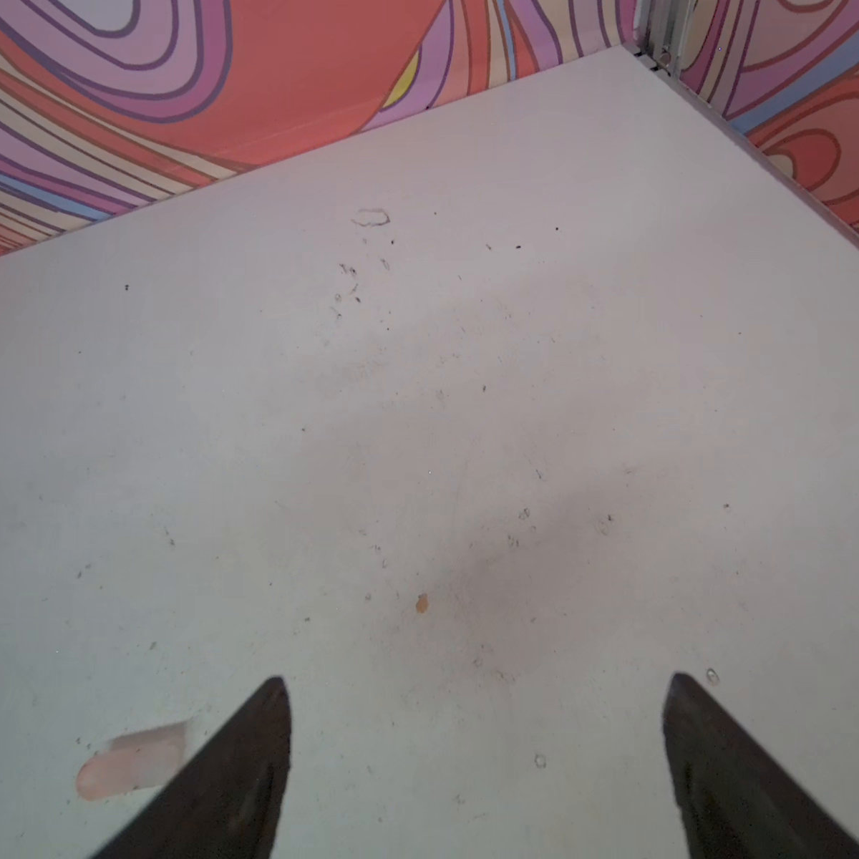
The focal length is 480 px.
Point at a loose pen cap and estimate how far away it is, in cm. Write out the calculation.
Pixel: (132, 763)
Edges: (76, 777), (187, 748)
Span in pixels = √((187 − 76)² + (777 − 748)²) = 115 px
True span ≈ 4.6 cm
Depth = focal length × true span ÷ span in pixels = 480 × 4.6 ÷ 115 = 19.2 cm
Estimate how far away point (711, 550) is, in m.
0.223
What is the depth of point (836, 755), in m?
0.182
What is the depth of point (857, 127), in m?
0.339
